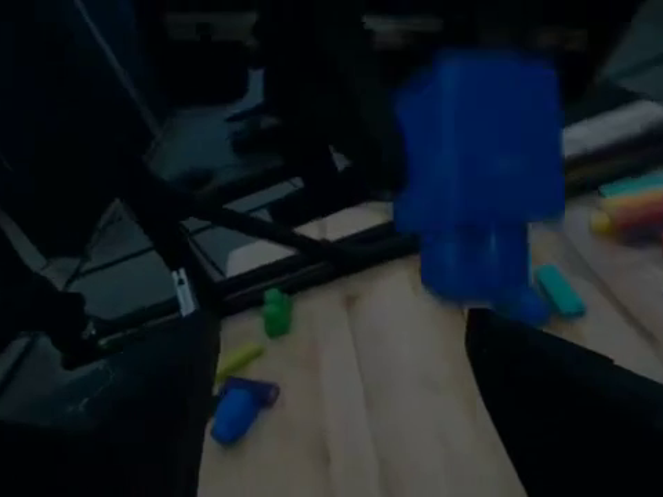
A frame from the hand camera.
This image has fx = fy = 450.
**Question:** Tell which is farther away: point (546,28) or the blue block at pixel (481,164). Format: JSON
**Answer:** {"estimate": "point (546,28)"}

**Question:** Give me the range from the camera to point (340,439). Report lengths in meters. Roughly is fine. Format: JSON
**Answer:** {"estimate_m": 0.46}

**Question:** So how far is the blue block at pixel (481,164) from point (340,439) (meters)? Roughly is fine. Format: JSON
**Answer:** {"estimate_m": 0.42}

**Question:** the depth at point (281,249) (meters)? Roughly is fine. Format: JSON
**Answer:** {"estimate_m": 0.77}

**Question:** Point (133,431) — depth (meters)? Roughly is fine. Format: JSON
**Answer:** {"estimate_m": 0.06}

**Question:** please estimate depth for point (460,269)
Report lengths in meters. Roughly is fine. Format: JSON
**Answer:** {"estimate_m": 0.11}

